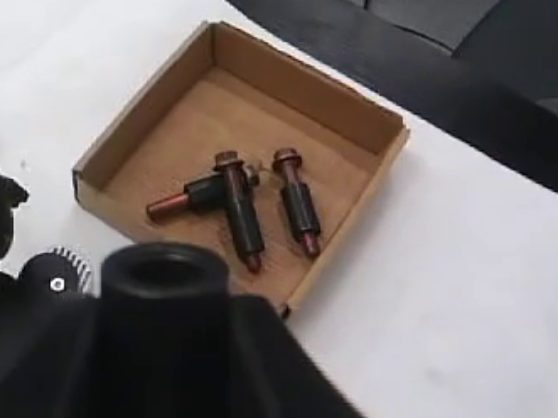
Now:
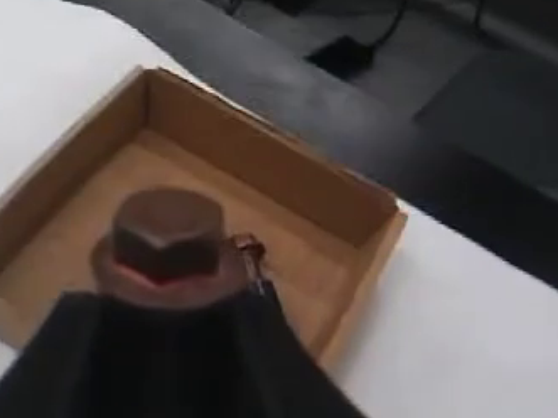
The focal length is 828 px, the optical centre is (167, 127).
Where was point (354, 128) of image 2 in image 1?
[383, 58]
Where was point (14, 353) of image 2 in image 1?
[121, 236]
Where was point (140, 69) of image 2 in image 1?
[206, 24]
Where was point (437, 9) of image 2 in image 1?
out of view
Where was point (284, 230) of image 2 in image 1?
[319, 143]
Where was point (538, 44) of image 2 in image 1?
out of view
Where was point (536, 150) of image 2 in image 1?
out of view
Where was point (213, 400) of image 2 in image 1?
on the gripper
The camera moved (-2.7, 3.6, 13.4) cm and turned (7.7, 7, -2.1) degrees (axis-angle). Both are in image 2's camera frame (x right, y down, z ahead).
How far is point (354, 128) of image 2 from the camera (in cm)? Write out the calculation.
In image 1: (383, 58)
Lens distortion: small
With the camera's turn undone = (383, 58) rotated by (-7.7, -7, 2.1) degrees = (278, 176)
Parallax in x = 278 - 354 = -76 px
Pixels from centre = 278 - 167 = 111 px
Depth = (focal length × move right - pixels from centre × move ahead) / parallax = (828 × (-2.7) - 111 × 13.4) / (-76) = (-2235.6 - 1487.4) / (-76) = -3723 / (-76) = 49.0 cm
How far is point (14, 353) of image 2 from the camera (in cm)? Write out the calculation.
In image 1: (121, 236)
Lens distortion: small
With the camera's turn undone = (121, 236) rotated by (-7.7, -7, 2.1) degrees = (9, 351)
Parallax in x = 9 - 14 = -5 px, too small to triangulate
Depth by eye ≈ 35.6 cm
